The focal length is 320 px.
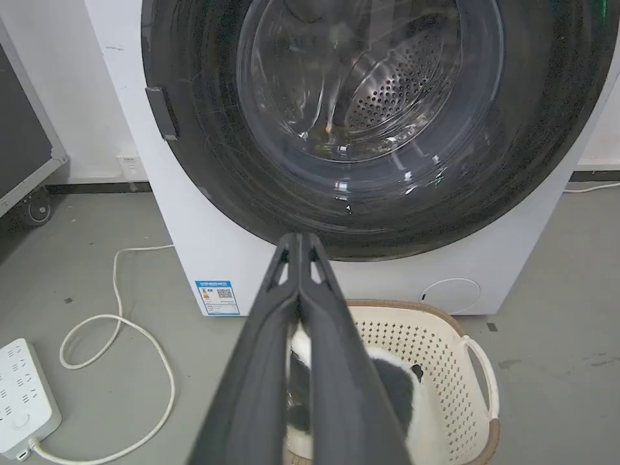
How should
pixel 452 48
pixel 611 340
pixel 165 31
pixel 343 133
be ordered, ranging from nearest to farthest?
pixel 165 31 < pixel 452 48 < pixel 343 133 < pixel 611 340

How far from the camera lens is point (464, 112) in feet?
1.33

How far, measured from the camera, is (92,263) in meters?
0.87

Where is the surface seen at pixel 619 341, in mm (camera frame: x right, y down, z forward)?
(623, 220, 611)

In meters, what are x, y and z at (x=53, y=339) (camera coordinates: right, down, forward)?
(-0.575, 0.240, 0.686)

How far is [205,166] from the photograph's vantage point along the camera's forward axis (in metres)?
0.41

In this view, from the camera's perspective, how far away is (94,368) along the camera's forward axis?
62.8 centimetres

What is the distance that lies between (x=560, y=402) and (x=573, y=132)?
0.48 meters

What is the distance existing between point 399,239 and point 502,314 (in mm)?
401

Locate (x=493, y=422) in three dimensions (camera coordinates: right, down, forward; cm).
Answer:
(22.0, 22.9, 37.4)

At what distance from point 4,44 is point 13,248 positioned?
599 mm

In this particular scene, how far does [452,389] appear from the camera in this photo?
0.49 meters

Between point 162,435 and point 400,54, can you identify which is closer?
point 400,54

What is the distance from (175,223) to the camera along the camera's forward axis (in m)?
0.51

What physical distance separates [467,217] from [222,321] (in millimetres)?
531

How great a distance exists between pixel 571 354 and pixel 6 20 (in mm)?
1583

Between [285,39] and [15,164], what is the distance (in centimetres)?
97.8

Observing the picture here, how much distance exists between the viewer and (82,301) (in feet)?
2.52

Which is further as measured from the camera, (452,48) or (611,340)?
(611,340)

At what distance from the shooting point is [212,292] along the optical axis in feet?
2.02

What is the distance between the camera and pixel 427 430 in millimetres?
498

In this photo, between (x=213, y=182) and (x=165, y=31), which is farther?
(x=213, y=182)

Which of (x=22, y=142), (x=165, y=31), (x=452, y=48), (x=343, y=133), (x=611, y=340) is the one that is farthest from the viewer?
(x=22, y=142)
